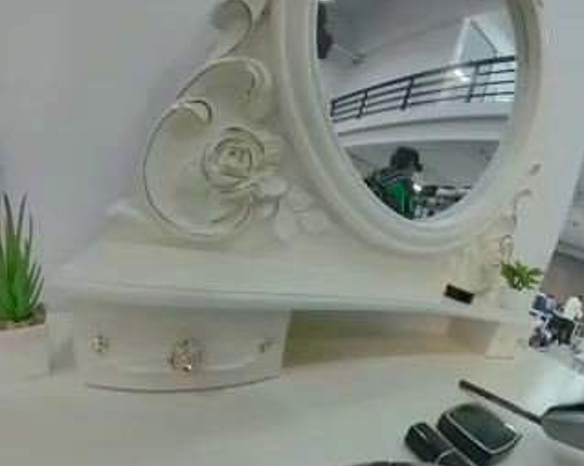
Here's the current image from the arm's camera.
Which one is closer up, the spot at (438, 156) or the spot at (336, 391)? Tell me briefly. The closer one is the spot at (336, 391).
how far away is the spot at (186, 386) from the camera in this shot
(in inches) Tell me briefly. 8.0 inches.
How far is the spot at (452, 369) from me, looking through this camera in inches? Tell me briefly. Maybe 12.2 inches.
Tell me the distance from the camera to the spot at (177, 334). (in inches) Tell me briefly. About 7.8 inches from the camera.
Is the spot at (432, 90) out past 400 inches from the camera? (yes/no) No
is the spot at (269, 415) closer than 5 inches to the camera
(yes/no) No
So how far is the spot at (432, 90) from the spot at (177, 334) in inches? Tell me briefly. It's about 210.5 inches.
